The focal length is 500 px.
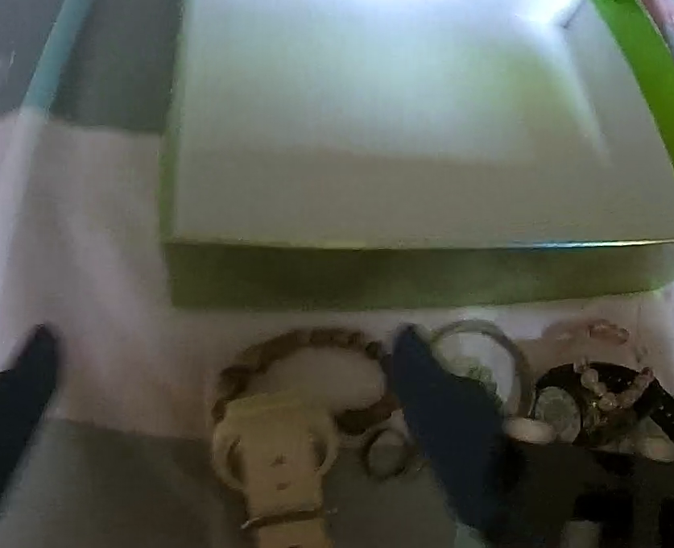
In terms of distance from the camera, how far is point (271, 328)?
0.199 m

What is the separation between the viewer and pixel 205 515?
168mm

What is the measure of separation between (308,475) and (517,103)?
24.4 centimetres

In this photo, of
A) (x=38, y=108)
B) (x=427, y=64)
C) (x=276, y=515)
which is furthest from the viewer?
(x=427, y=64)

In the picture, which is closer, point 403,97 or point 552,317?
point 552,317

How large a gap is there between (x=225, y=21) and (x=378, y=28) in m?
0.091

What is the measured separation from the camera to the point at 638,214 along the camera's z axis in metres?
0.272

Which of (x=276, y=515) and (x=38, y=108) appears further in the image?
(x=38, y=108)

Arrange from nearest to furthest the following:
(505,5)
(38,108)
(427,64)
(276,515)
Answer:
(276,515)
(38,108)
(427,64)
(505,5)

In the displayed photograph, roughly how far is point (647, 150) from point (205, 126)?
0.266 m

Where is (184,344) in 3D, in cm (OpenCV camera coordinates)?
(-5.9, 2.9, 18.7)

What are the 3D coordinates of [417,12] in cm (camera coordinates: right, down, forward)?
(5.8, -16.1, 28.3)

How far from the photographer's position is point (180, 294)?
0.175 m

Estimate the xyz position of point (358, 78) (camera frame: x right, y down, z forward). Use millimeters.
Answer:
(14, -103, 252)

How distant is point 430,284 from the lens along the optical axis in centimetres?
18.3

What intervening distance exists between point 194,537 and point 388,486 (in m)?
0.078

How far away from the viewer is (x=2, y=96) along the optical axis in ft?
0.645

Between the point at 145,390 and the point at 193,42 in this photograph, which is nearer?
the point at 145,390

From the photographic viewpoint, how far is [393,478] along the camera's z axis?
192 mm

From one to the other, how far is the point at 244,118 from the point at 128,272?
9.3 centimetres

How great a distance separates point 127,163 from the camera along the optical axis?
0.204m

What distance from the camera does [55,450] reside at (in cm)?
15.9

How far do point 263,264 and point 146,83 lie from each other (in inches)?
5.37
